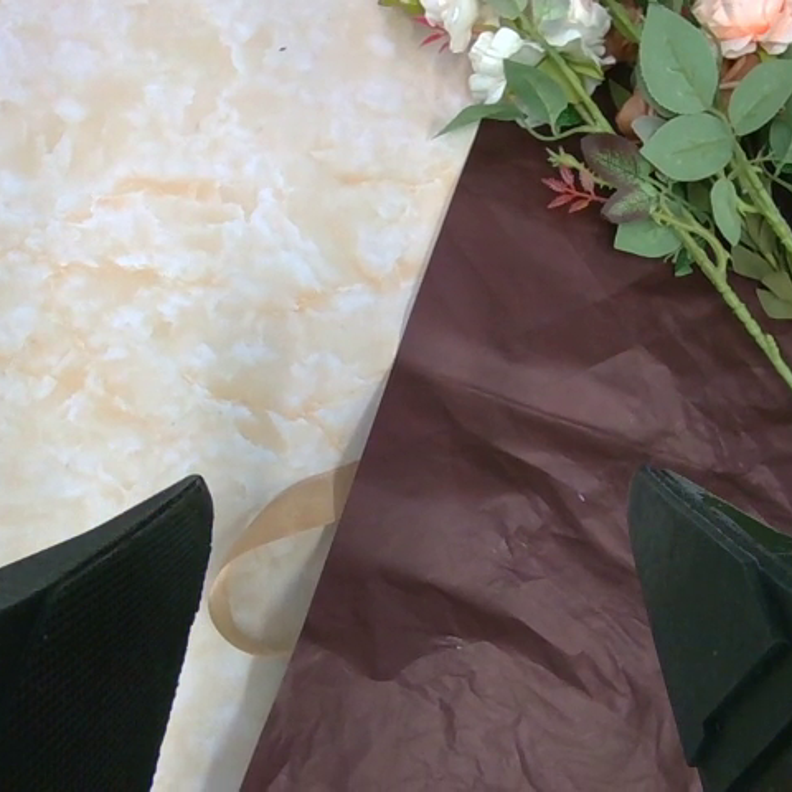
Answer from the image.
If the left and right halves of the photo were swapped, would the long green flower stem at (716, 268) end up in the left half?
Yes
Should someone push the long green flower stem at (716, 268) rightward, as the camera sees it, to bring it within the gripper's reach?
No
